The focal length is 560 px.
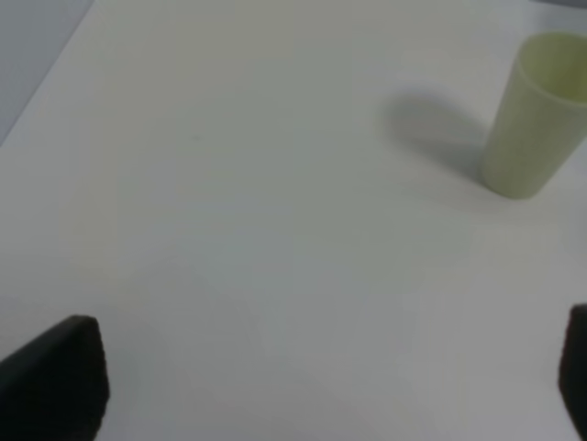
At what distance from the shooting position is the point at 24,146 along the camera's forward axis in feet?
1.567

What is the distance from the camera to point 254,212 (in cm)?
43.9

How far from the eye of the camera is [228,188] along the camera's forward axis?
1.491 feet

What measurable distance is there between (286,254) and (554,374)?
194 millimetres

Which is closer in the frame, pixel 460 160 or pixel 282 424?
pixel 282 424

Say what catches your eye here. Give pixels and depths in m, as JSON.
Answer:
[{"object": "pale yellow-green tumbler", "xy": [537, 114], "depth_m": 0.376}]

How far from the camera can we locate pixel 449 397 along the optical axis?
347 mm

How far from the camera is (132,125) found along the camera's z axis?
50.1 cm

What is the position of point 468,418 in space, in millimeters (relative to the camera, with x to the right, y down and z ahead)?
(106, 121, 339)

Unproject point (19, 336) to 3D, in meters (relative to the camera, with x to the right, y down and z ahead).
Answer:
(-0.175, 0.077, 0.362)

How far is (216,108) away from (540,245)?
301mm

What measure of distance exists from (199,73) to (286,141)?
129 mm

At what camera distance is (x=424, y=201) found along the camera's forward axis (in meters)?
0.453

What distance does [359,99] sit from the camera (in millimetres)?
534

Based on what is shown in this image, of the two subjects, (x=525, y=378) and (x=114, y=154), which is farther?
(x=114, y=154)

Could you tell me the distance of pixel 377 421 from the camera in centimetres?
33.6

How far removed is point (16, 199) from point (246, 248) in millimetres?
185

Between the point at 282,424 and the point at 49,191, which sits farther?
the point at 49,191
